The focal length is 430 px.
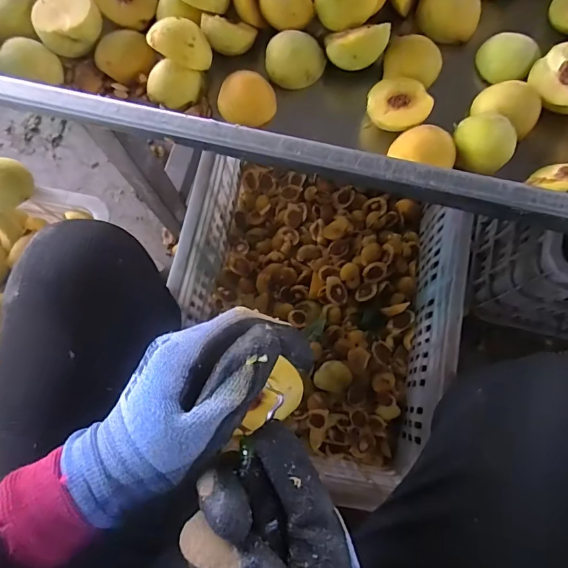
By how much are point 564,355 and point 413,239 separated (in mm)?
412

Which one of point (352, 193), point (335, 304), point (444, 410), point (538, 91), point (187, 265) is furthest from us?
point (352, 193)

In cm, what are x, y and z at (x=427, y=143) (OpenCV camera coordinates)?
(12.4, -12.2, 37.3)

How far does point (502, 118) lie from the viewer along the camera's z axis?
1.232 ft

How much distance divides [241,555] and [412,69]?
16.75 inches

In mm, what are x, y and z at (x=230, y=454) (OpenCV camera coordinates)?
(-29, 93, 234)

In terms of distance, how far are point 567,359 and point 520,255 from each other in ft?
1.139

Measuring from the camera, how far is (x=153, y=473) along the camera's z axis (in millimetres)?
223

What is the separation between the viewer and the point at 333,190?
2.384 feet

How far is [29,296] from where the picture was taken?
0.320 meters

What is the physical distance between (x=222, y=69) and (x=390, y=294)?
0.387 metres

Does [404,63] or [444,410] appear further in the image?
[404,63]

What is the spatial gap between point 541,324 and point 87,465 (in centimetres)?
72.5

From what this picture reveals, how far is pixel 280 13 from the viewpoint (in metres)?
0.406

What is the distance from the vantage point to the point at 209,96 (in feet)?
1.415

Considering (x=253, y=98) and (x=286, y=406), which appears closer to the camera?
(x=286, y=406)

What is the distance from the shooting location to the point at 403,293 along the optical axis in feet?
2.138

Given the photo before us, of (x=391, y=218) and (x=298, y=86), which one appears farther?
(x=391, y=218)

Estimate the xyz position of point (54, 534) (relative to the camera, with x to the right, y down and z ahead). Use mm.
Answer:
(-116, 126, 216)

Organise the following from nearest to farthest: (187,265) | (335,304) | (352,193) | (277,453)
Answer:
(277,453), (187,265), (335,304), (352,193)

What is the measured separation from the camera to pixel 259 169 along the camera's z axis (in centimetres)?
74.6

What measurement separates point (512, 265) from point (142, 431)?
0.576 metres

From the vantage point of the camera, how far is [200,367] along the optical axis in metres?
0.226
